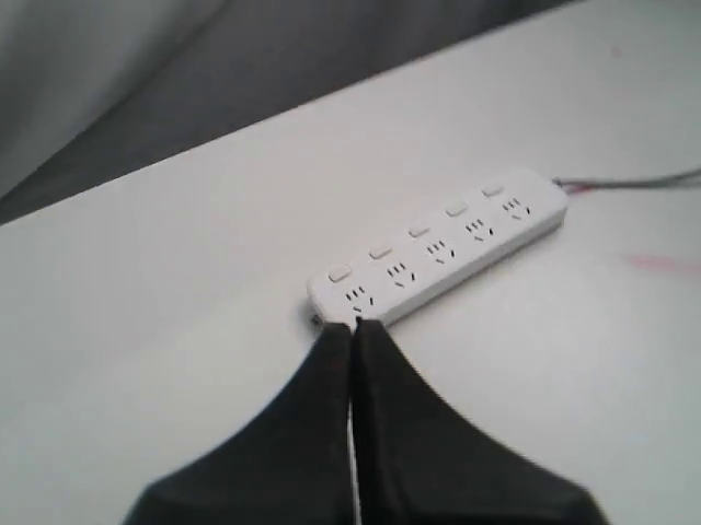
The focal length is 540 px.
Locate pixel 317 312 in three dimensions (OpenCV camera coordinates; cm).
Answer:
(-2.6, 6.0, 43.9)

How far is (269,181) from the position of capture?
56.9 cm

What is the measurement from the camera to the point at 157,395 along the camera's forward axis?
0.435 meters

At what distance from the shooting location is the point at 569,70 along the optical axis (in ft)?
2.067

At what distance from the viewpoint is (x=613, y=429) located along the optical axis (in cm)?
37.9

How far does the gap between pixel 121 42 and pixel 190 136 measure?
16.8cm

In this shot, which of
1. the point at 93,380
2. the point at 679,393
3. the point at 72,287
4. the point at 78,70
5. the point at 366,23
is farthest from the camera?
the point at 366,23

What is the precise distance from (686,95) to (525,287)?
1.029 ft

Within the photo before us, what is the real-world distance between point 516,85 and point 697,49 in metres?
0.215

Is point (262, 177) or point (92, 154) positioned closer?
point (262, 177)

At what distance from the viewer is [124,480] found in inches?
15.62

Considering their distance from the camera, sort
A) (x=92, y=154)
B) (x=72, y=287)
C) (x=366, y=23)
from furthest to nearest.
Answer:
(x=366, y=23) > (x=92, y=154) > (x=72, y=287)

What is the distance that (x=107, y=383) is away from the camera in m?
0.446

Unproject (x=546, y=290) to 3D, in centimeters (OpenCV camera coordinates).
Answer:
(16.5, 4.4, 45.1)

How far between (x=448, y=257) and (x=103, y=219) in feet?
1.173

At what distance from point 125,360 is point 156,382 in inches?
1.50

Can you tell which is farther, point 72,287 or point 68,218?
point 68,218

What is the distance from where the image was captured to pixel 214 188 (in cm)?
57.1

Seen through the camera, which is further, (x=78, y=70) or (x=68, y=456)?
(x=78, y=70)

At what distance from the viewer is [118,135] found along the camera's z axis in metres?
0.719

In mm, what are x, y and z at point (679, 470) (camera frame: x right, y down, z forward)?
(219, 154, 359)

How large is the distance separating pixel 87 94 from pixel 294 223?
1.102ft

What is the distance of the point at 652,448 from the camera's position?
1.210ft
